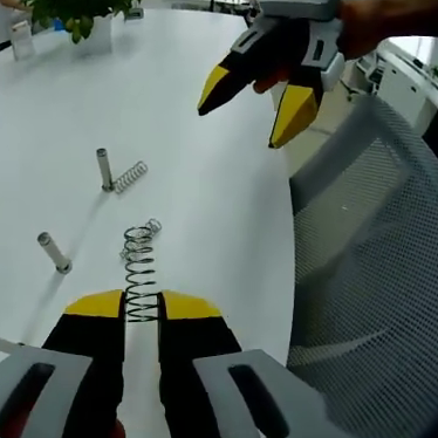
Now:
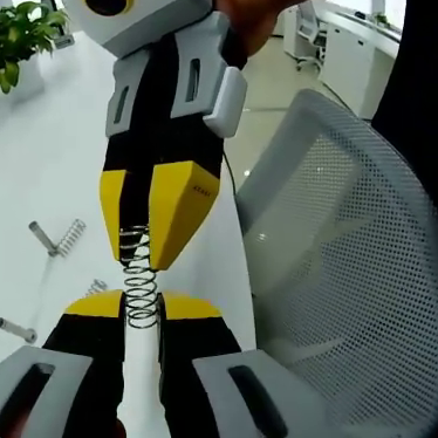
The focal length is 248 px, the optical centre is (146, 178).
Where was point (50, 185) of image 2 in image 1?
[113, 130]
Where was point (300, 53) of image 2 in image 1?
[353, 84]
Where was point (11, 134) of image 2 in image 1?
[74, 80]
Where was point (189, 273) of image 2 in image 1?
[241, 235]
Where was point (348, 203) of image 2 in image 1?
[392, 201]
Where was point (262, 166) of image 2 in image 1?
[322, 156]
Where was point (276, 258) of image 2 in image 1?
[318, 245]
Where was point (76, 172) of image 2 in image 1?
[141, 124]
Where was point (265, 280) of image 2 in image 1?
[302, 264]
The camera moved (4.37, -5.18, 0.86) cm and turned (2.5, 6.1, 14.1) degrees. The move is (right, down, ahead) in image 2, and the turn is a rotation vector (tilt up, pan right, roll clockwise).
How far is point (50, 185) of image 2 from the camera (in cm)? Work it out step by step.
Same point in image 1: (113, 130)
Lens distortion: too large to triangulate
Depth ~ 37.5 cm
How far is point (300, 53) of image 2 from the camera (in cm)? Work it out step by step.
Same point in image 1: (353, 84)
Lens distortion: too large to triangulate
Depth ~ 247.1 cm
